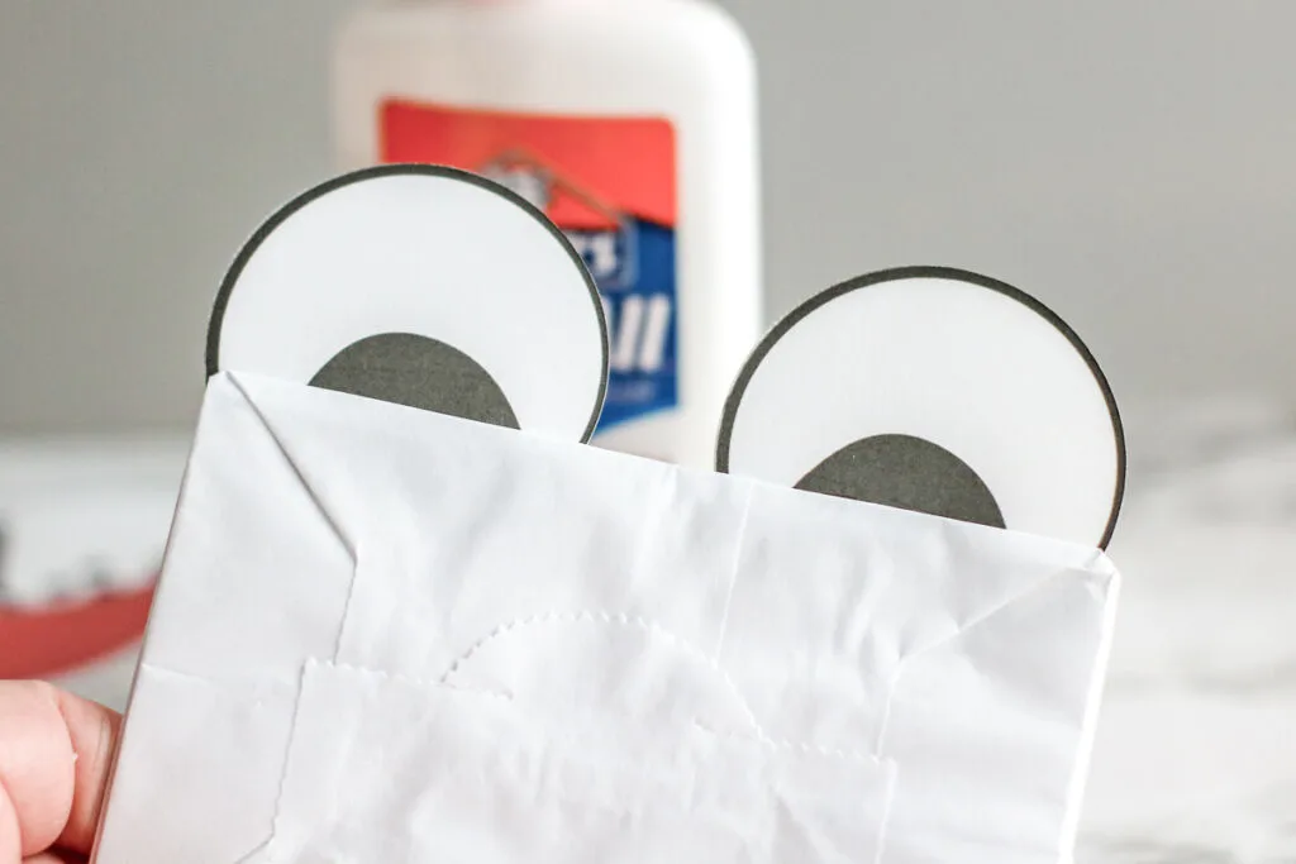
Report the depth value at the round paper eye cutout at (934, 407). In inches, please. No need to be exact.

approximately 11 inches

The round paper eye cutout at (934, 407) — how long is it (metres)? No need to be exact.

approximately 0.05 metres

